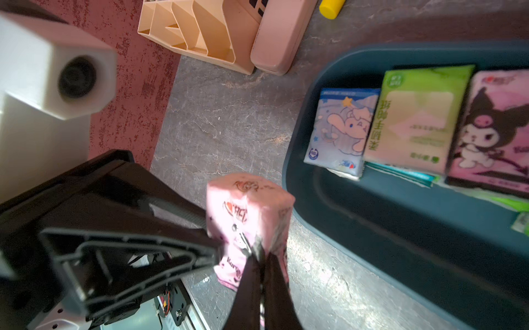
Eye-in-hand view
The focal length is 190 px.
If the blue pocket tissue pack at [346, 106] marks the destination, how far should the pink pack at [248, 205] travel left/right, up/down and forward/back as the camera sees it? 84 millimeters to the right, then 68 millimeters up, then 82 millimeters forward
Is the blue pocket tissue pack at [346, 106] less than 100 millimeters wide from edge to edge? yes
